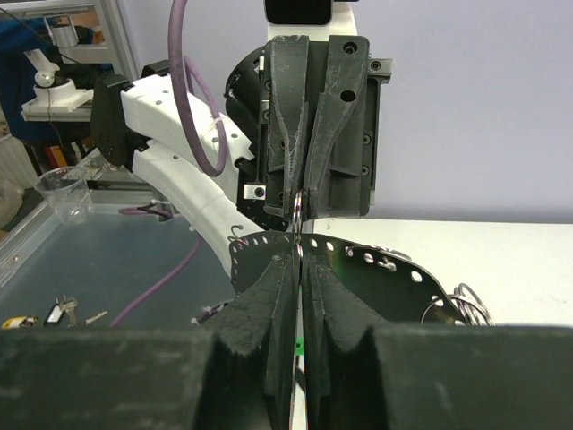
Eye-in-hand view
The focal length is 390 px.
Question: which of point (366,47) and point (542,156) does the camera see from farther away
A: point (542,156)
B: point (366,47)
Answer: A

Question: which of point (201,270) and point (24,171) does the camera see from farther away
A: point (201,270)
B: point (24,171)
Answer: B

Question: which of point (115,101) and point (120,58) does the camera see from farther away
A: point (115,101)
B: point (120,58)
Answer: B

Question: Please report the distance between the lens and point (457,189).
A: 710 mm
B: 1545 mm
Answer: A

